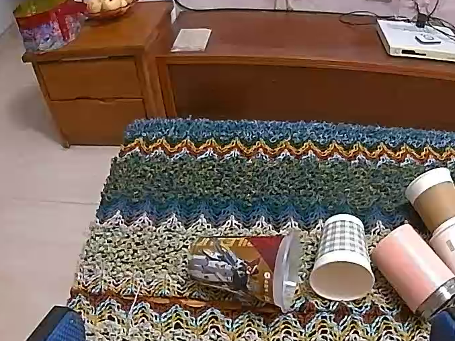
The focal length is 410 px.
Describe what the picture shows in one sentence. Several cups, some lying on their sides, rest on a multicoloured textured cover in front of low wooden furniture in a room.
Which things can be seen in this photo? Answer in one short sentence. There are several cups and a printed container on a colourful woven cover, with wooden furniture, a white device and a bowl of round food behind.
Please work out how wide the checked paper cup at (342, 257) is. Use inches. Around 2.3 in
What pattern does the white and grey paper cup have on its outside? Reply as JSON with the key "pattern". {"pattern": "checked"}
